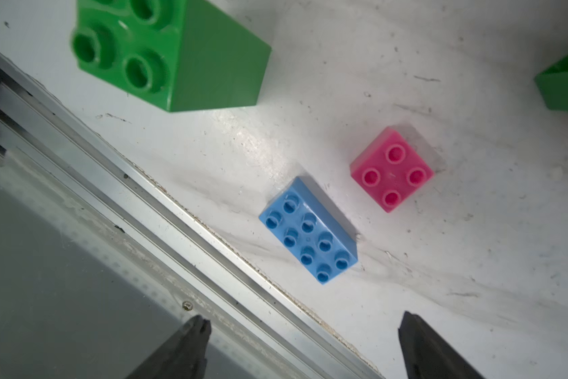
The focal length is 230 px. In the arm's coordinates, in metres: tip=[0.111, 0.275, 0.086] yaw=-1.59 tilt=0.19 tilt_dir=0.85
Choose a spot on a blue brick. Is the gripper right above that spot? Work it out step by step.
Blue brick: pixel (307, 231)
Where the gripper would land: (318, 253)
Error right in the picture ~ -0.006 m
Error up in the picture ~ 0.016 m
Picture right, in the arm's axes = (cos(yaw), sin(yaw)) = (cos(-1.59), sin(-1.59)) = (-0.019, -1.000)
Picture up, in the arm's axes = (-sin(yaw), cos(yaw)) = (1.000, -0.019)
Move = error right * picture right + error up * picture up = -0.006 * (-0.019, -1.000) + 0.016 * (1.000, -0.019) = (0.016, 0.006) m
Goal = tip + move = (0.111, 0.275) + (0.016, 0.006) = (0.127, 0.281) m
Length of the move = sqrt(0.016**2 + 0.006**2) = 0.017 m
Lined up (within 0.02 m)? 0.017 < 0.02, so yes
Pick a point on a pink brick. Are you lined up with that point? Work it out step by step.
Pink brick: pixel (391, 172)
Where the gripper would land: (318, 253)
Error right in the picture ~ 0.038 m
Error up in the picture ~ 0.052 m
Picture right, in the arm's axes = (cos(yaw), sin(yaw)) = (cos(-1.59), sin(-1.59)) = (-0.019, -1.000)
Picture up, in the arm's axes = (-sin(yaw), cos(yaw)) = (1.000, -0.019)
Move = error right * picture right + error up * picture up = 0.038 * (-0.019, -1.000) + 0.052 * (1.000, -0.019) = (0.051, -0.039) m
Goal = tip + move = (0.111, 0.275) + (0.051, -0.039) = (0.162, 0.236) m
Length of the move = sqrt(0.051**2 + (-0.039)**2) = 0.064 m
Lined up (within 0.02 m)? 0.064 >= 0.02, so no
